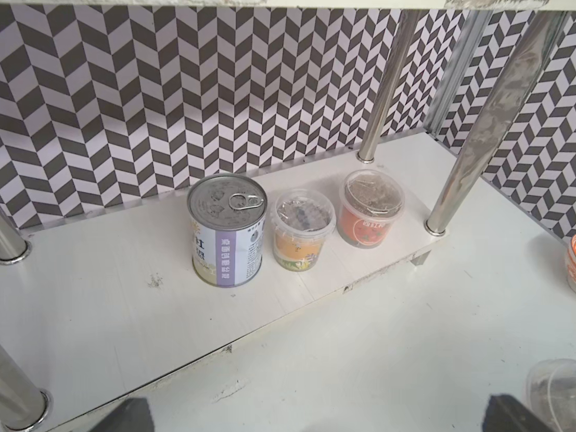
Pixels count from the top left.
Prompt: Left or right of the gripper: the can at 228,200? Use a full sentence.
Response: Compared with the jaws, the can at 228,200 is off to the left.

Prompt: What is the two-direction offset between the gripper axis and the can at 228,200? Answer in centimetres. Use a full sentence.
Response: The sideways and vertical offset from the gripper's axis to the can at 228,200 is 6.9 centimeters left and 5.8 centimeters down.

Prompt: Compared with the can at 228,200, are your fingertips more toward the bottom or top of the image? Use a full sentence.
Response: The fingertips are closer to the bottom edge than the can at 228,200.

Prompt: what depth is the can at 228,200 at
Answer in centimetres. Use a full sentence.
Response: The can at 228,200 has a depth from the camera of 33.2 centimeters.

